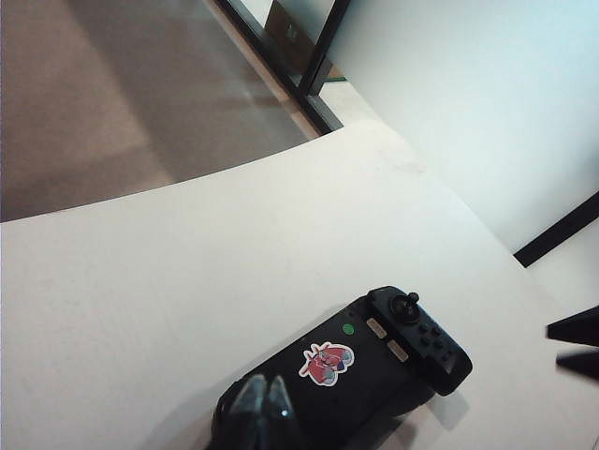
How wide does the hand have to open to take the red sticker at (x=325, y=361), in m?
0.034 m
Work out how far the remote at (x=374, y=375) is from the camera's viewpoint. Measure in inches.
13.5 in
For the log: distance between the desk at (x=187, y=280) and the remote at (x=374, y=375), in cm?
17.7 cm
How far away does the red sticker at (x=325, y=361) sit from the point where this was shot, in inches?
13.2 in
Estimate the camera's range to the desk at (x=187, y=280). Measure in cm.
37.1 cm
